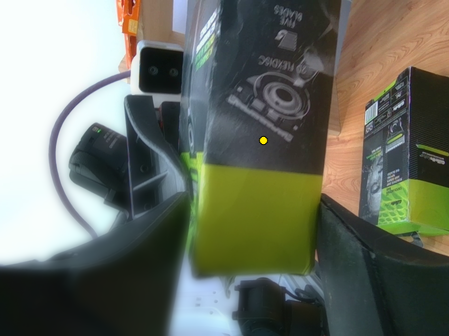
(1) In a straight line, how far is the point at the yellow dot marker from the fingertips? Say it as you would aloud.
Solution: Four centimetres.
